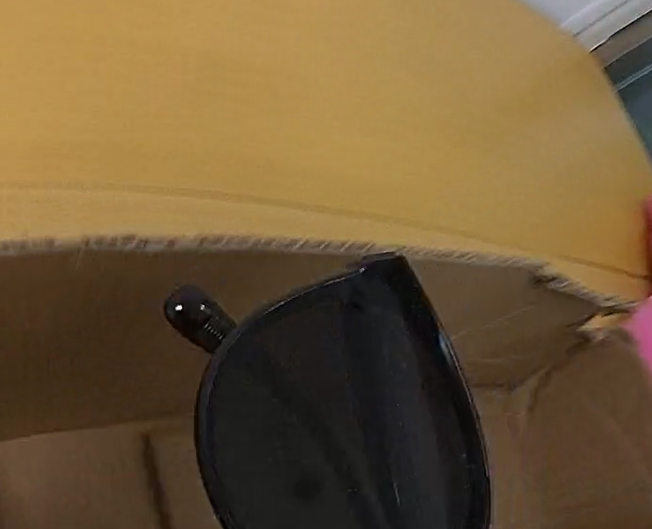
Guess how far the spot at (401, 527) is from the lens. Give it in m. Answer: Looks like 0.088 m.
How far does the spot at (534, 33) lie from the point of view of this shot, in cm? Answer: I'd estimate 57.7 cm.
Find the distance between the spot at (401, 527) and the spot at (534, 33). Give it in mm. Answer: Close to 612 mm.
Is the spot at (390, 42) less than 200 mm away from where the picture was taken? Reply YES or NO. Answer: NO.
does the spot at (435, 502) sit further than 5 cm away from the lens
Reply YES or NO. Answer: YES.
